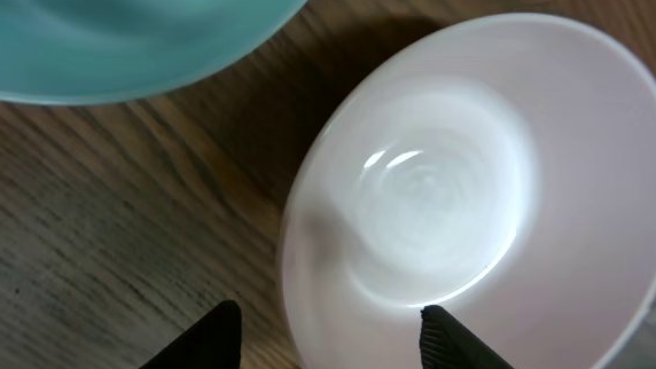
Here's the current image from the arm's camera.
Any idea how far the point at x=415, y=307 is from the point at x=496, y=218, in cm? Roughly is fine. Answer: The distance is about 5cm.
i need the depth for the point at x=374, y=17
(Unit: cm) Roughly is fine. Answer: Around 12cm.
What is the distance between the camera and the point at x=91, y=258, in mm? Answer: 123mm from the camera.
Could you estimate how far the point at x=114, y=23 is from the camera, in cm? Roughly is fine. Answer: It's about 11cm away.
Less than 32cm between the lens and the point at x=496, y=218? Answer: Yes.
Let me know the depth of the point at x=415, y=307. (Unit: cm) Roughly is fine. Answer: Roughly 15cm from the viewpoint.
